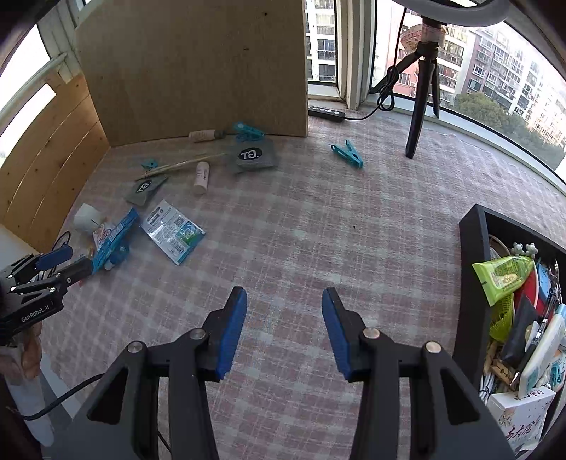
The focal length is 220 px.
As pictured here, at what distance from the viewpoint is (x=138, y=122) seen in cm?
35.9

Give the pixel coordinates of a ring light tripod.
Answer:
(420,92)

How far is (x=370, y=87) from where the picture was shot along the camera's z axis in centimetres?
32.8

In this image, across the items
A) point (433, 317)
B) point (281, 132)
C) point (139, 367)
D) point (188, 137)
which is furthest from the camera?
point (188, 137)

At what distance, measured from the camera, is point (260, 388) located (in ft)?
0.58

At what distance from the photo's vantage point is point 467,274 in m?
0.18

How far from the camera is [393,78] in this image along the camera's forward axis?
0.741 ft

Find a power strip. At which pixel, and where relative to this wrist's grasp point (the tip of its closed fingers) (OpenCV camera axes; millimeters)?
[325,113], offset (72, -249, 203)

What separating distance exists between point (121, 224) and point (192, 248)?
0.16 meters

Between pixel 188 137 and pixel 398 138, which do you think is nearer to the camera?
pixel 398 138

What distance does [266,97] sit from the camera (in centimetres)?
28.1

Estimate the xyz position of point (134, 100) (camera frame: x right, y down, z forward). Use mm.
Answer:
(-313, -285, 311)

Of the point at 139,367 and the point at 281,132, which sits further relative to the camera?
the point at 281,132

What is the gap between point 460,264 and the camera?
20.2 cm

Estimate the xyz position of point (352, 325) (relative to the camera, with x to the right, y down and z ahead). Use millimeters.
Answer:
(29, 38, 83)

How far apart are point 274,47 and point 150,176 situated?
0.978ft

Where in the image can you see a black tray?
(470, 268)

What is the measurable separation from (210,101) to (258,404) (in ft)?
1.41

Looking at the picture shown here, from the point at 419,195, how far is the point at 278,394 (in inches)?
11.63

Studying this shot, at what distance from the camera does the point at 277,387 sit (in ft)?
0.57
